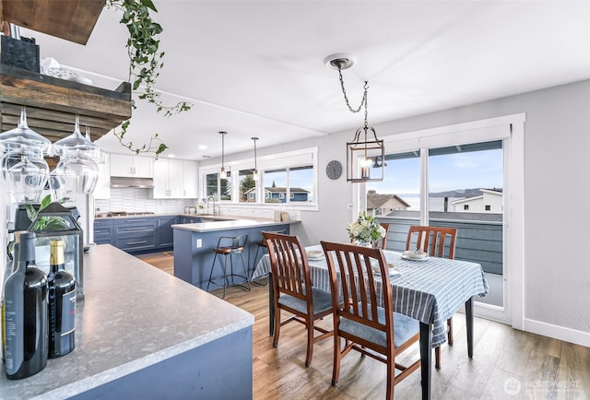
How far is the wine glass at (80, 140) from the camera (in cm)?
82.2
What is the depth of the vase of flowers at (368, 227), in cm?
247.3
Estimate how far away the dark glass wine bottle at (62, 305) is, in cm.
71.7
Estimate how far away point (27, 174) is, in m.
0.729
